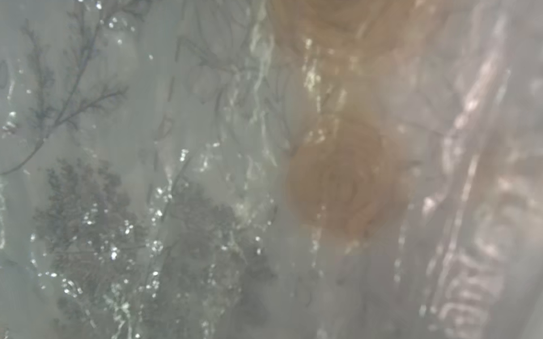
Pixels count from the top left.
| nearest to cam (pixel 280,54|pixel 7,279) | pixel 280,54 |
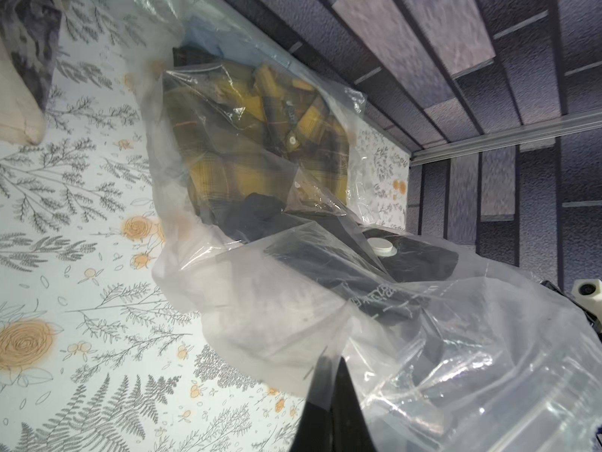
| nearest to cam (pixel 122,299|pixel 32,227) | pixel 32,227 |
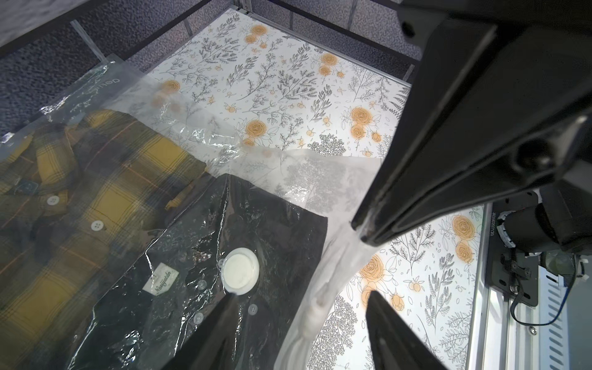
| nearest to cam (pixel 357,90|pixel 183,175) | pixel 183,175 |
